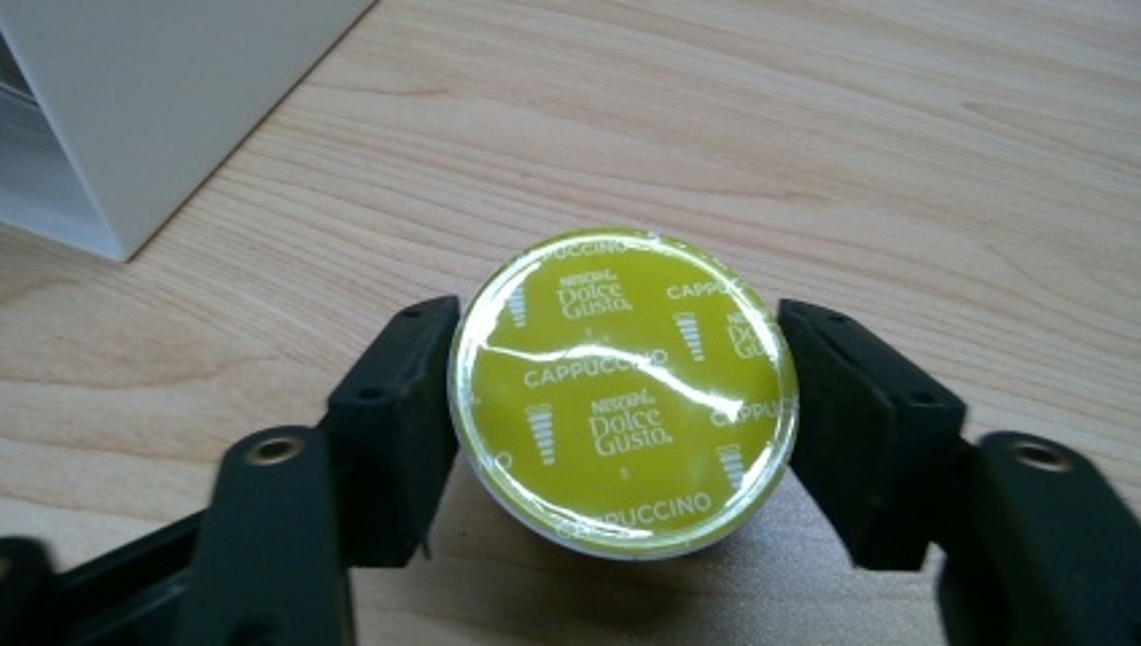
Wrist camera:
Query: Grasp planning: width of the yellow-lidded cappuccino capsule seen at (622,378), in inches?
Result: ~1.9 in.
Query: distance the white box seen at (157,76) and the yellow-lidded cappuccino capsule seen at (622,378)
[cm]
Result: ~12.7 cm.
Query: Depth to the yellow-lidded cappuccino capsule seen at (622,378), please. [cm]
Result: ~8.0 cm.
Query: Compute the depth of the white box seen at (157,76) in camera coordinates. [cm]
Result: ~12.9 cm.
